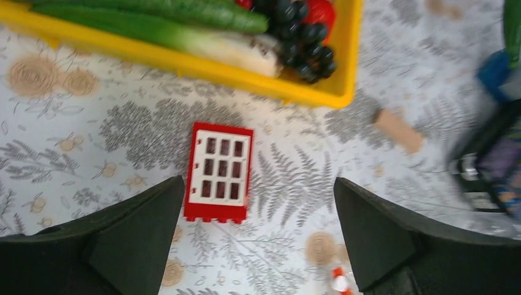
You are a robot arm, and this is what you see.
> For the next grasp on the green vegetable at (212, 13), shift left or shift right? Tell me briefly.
Pretty sure it's left.
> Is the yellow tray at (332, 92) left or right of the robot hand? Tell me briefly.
Right, that's it.
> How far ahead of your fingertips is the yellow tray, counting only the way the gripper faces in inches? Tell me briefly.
6.4 inches.
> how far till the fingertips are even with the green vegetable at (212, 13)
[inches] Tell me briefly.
6.1 inches along the approach axis.
